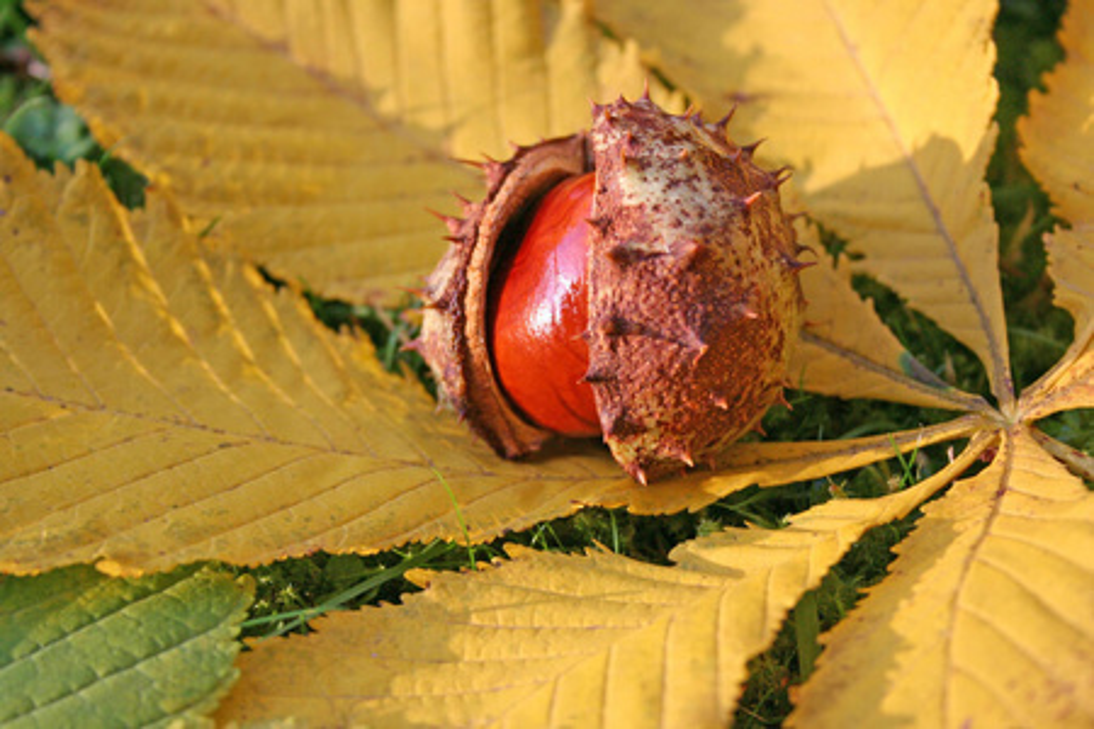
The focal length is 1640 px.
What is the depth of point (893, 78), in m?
0.26
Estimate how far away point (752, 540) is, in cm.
21.2
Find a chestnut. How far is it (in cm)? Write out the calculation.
Pixel: (616, 295)
Endpoints: (441, 382), (781, 212)
Size in pixels = sqrt((781 - 441)^2 + (382 - 212)^2) = 380 px
True size: about 5.0 cm
Distance from the camera = focal length * true size / size in pixels = 1640 * 5.0 / 380 = 21.6 cm
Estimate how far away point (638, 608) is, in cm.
20.3
